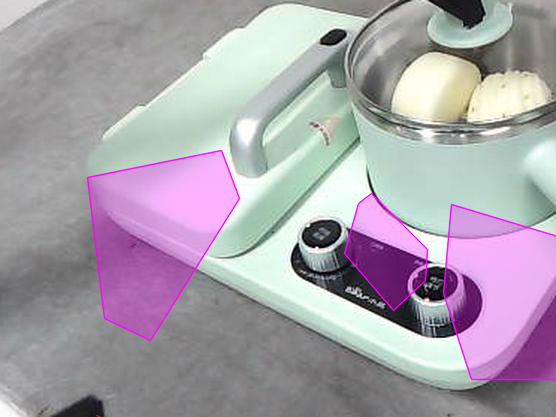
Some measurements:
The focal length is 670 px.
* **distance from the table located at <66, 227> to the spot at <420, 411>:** 0.37 m.
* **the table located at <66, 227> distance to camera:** 0.62 m.
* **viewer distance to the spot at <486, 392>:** 0.40 m.
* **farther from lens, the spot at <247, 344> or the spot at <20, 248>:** The spot at <20, 248>.
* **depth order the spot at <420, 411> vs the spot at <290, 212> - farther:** The spot at <290, 212>.
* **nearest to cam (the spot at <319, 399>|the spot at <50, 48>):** The spot at <319, 399>.
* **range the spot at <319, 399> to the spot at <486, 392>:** 0.11 m.
